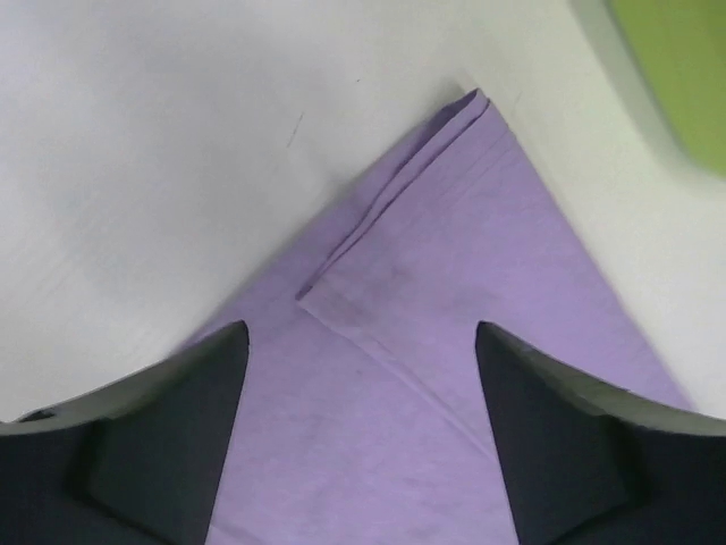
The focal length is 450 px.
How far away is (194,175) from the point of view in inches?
7.32

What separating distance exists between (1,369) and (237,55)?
6.42 inches

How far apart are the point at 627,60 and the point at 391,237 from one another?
151 millimetres

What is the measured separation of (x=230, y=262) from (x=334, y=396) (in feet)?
0.272

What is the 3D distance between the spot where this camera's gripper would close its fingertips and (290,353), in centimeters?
7.4

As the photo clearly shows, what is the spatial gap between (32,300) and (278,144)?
4.73 inches

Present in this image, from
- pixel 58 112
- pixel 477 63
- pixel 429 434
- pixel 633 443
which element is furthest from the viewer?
pixel 429 434

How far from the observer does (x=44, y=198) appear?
0.175 m

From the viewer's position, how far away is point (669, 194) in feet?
0.807

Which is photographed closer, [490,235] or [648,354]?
[490,235]

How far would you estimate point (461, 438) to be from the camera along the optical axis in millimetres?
244

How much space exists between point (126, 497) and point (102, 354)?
0.139 meters

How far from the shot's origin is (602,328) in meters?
0.253

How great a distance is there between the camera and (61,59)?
0.167 m

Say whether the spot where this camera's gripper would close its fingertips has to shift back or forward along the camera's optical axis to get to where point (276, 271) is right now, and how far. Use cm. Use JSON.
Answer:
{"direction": "forward", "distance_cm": 5.3}

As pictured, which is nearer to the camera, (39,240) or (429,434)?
(39,240)

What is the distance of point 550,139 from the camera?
0.222 meters

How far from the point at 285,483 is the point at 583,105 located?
0.243 metres

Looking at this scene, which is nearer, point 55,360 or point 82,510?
point 82,510

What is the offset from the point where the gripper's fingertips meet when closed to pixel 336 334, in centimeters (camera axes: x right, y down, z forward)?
(-1.3, 0.9, 6.6)

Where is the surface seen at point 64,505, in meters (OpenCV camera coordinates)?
(-0.042, 0.032, 0.062)

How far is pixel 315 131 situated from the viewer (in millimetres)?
194

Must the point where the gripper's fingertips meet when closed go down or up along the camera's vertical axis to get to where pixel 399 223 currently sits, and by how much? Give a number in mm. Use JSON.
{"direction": "up", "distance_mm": 44}

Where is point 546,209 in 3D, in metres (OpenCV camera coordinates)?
(0.092, -0.036, 0.229)

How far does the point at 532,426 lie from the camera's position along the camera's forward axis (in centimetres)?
10.0

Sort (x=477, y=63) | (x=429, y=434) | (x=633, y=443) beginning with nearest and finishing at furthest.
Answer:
(x=633, y=443), (x=477, y=63), (x=429, y=434)

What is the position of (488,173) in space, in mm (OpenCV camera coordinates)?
(59, -52, 217)
